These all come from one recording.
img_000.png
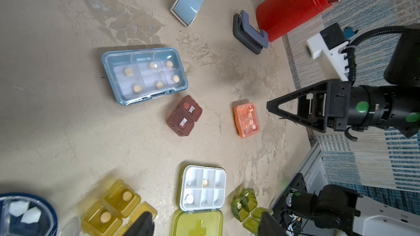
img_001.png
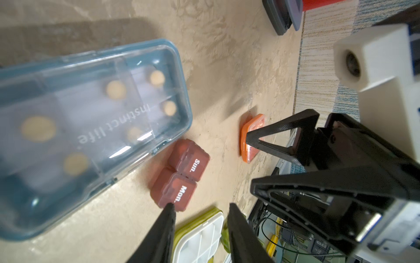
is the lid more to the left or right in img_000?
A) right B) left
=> B) left
